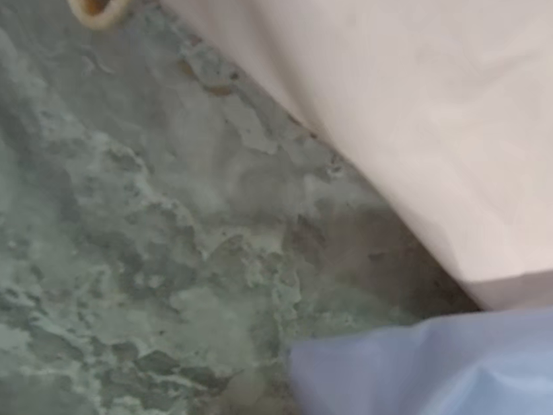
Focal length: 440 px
The distance from the camera to pixel (159, 109) is 9.3cm.
From the viewpoint of this photo, pixel (182, 93) is 9.3cm away.
The z-distance from the camera to pixel (147, 132) is 9.3cm.
By my estimate, pixel (128, 78) is 9.2cm from the camera.
Pixel (172, 323) lies at roughly 9.7cm from the camera.
The camera depth at pixel (153, 183) is 9.4cm.
Pixel (255, 119) is at a depth of 9.5cm.
